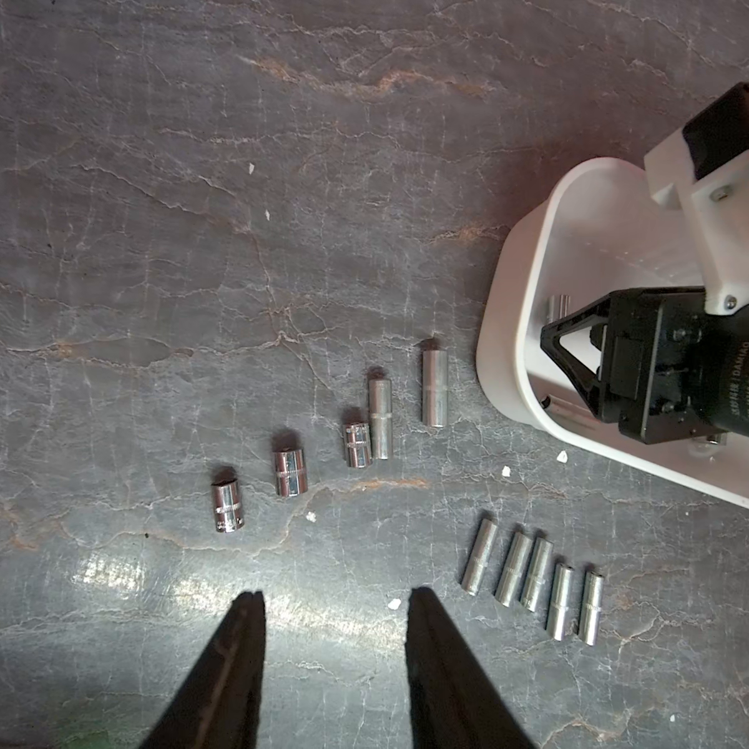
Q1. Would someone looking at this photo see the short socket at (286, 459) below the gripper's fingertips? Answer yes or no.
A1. no

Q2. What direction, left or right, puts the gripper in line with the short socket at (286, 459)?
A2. left

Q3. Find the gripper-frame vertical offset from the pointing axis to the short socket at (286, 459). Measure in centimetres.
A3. 6.8 cm down

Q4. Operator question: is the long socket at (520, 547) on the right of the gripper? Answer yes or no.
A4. yes

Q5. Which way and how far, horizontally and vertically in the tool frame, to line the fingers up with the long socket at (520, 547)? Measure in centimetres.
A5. 13.0 cm right, 14.7 cm down

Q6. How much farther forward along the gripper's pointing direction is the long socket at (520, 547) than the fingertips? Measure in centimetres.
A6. roughly 14.7 cm

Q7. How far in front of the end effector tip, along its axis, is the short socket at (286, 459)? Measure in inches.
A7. roughly 5.5 in

